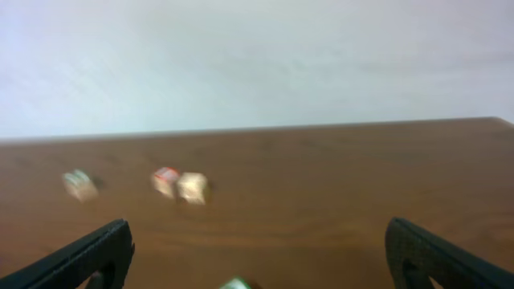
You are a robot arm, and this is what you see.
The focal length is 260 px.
Question: how much further does the gripper need to advance to be level with the block at (191, 184)
Roughly is fine.
Answer: 26cm.

Question: Lateral shift needed to align the end effector with the block at (191, 184)? Roughly is fine.
Answer: Left 10cm.

